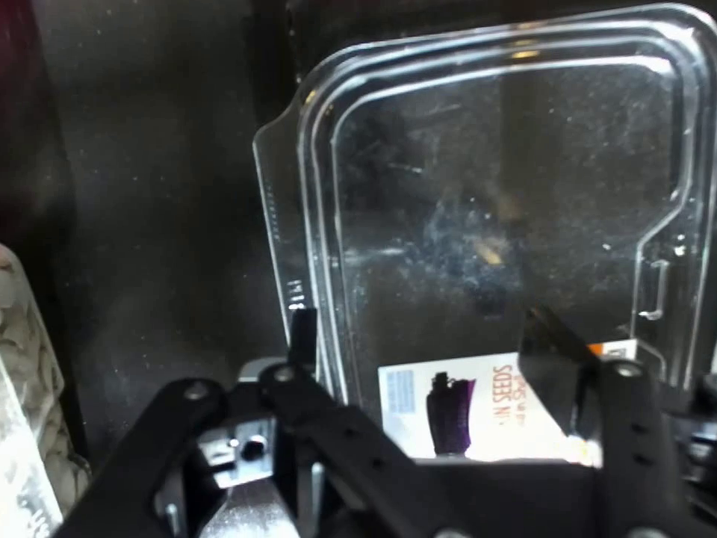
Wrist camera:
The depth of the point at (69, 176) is 0.16m.
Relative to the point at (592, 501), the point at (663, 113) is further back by 0.08m.
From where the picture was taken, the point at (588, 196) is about 0.18m away.
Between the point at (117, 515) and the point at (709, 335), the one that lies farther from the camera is the point at (709, 335).
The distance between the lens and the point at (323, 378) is 0.19m.
